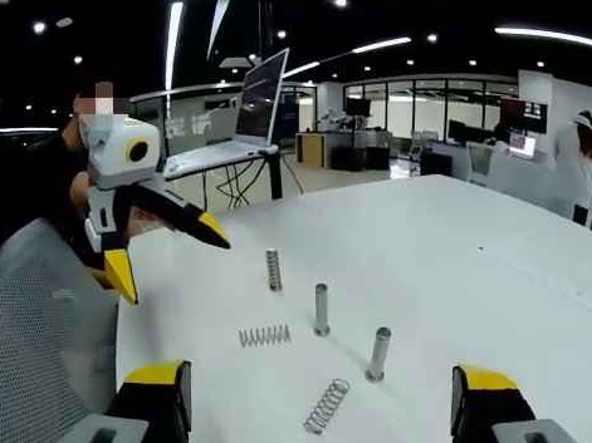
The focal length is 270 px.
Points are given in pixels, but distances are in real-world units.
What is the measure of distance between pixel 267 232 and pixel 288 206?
0.17 m

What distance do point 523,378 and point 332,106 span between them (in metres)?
6.30

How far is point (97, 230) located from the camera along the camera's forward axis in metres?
0.19

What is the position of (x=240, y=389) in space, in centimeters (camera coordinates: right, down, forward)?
(-5.2, 14.5, 19.6)

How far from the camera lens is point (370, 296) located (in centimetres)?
31.3

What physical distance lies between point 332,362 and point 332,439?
0.268ft

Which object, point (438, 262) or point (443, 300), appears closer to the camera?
point (443, 300)

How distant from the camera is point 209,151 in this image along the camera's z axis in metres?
0.72

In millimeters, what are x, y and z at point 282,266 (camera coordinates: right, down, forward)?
(-21, 67, 395)

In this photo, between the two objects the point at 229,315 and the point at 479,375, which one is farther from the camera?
the point at 229,315

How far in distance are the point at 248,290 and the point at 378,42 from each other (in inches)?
197.26

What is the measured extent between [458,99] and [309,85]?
3.33 meters

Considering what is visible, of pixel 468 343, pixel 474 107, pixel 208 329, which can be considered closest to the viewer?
pixel 468 343

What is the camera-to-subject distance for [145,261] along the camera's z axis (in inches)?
17.16

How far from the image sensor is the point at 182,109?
5.10 metres

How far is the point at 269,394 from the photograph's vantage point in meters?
0.19

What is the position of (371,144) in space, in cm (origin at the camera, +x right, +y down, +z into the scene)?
(146.4, -155.2, 500.9)

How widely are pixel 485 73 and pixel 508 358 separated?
20.116ft

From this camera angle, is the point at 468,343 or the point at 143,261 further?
the point at 143,261

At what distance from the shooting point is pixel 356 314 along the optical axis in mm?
284

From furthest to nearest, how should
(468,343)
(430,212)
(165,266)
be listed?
(430,212)
(165,266)
(468,343)

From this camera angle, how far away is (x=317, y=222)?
0.56 metres

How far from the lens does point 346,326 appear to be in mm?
266
